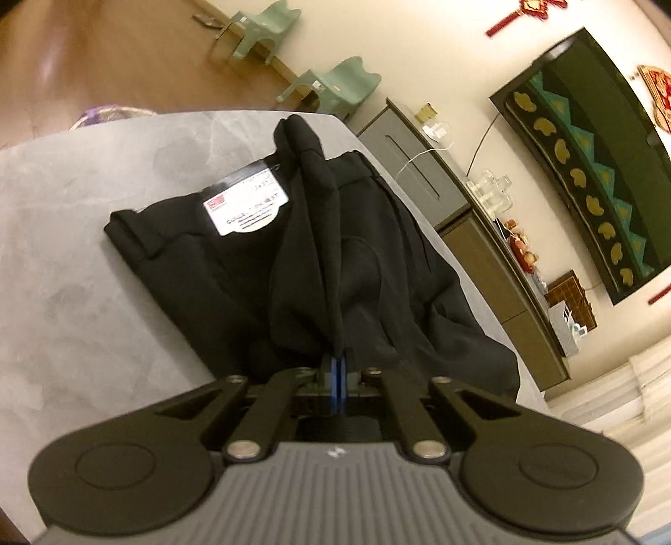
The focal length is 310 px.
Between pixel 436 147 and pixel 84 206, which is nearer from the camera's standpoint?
pixel 84 206

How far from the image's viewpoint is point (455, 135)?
148.2cm

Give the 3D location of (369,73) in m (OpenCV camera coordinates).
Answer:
(0.186, -1.181, 1.449)

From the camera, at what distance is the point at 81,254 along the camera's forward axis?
12.9 cm

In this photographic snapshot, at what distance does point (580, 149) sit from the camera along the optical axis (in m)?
1.119

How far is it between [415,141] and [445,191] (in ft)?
0.895

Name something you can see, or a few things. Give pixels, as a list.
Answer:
- white label (245, 208)

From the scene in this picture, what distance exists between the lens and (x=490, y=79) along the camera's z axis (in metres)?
1.254

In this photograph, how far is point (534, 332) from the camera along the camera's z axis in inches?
54.26

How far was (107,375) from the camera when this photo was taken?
4.55 inches

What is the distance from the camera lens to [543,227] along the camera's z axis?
1.459m

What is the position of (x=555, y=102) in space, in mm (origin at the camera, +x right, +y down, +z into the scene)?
(1095, -917, 1082)

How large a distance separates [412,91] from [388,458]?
184.7cm

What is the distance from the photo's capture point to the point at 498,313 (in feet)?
4.696

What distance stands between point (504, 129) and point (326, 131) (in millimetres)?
1406

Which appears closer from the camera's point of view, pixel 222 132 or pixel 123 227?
pixel 123 227

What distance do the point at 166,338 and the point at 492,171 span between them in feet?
5.738

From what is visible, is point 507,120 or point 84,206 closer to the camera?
point 84,206
